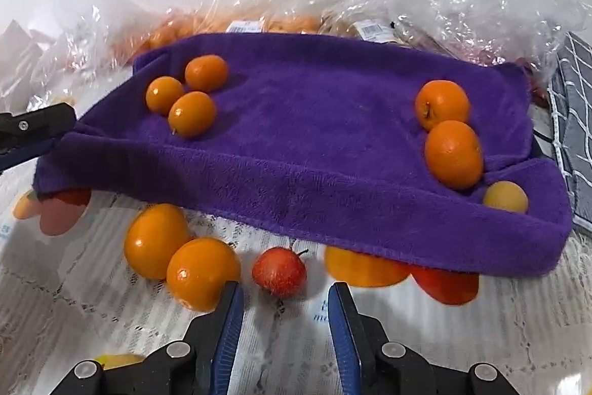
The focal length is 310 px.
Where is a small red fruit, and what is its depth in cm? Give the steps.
Position in the image: (280, 272)
Edge pixels: (253, 264), (306, 279)
Apparent size = √((306 - 253)² + (279 - 264)²) = 55 px
Actual size ≈ 2.4 cm
Depth = focal length × actual size / apparent size = 310 × 2.4 / 55 = 13.5 cm
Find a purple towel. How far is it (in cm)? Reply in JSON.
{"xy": [305, 130], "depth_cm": 21.6}
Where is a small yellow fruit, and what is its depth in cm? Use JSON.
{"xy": [505, 197], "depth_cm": 13.9}
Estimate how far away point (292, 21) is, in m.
0.323
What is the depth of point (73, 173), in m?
0.189
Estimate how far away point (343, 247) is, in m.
0.152
